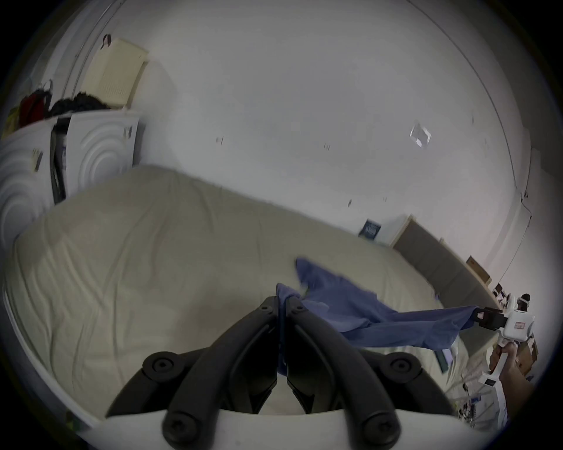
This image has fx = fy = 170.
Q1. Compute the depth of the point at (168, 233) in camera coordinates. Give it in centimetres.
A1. Roughly 43.9 centimetres.

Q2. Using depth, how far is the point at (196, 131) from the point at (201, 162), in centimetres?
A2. Around 21.5 centimetres.

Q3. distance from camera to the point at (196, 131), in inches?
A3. Looks like 34.2 inches.

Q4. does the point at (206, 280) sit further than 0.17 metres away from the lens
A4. yes

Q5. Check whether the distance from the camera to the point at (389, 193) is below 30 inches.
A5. no

